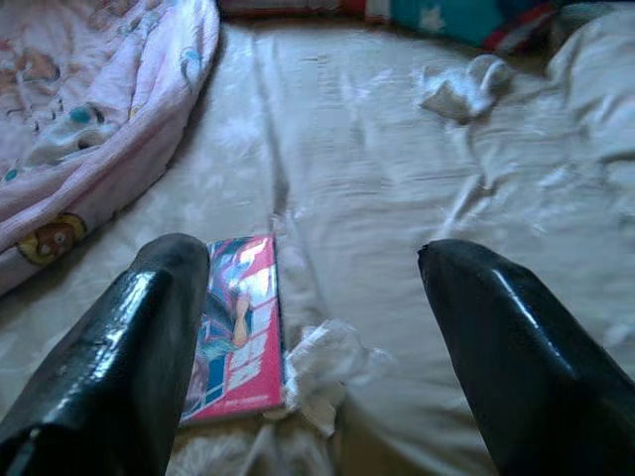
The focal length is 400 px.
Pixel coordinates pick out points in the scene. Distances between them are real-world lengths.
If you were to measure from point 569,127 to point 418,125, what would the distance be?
0.819 feet

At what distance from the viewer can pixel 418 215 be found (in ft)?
1.743

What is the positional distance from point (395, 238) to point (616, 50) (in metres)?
0.505

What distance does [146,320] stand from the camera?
6.2 centimetres

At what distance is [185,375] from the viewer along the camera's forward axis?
0.266 ft

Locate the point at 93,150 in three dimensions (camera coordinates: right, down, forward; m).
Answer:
(-0.326, -0.127, 0.574)

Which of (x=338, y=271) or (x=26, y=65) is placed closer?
(x=338, y=271)

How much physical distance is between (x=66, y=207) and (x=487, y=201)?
1.798 feet

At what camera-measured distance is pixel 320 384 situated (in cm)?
35.0

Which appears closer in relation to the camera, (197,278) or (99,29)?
(197,278)

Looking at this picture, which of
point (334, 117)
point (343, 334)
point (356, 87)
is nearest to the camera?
point (343, 334)

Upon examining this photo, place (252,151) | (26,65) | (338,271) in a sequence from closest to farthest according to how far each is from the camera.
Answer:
(338,271) < (252,151) < (26,65)

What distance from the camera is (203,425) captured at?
0.348 meters

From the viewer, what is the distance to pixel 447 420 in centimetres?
35.0

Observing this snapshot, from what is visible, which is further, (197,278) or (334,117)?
(334,117)

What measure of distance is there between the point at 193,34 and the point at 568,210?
0.774 meters

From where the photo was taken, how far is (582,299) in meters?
0.427

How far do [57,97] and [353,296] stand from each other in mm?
695

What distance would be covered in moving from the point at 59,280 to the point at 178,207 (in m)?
0.169

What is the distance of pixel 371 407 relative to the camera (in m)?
0.354

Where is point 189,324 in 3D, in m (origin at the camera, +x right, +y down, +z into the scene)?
(-0.027, 0.018, 0.082)

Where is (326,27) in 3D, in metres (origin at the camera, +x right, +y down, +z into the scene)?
(0.022, -0.506, 0.951)

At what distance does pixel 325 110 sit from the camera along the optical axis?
71.7 cm
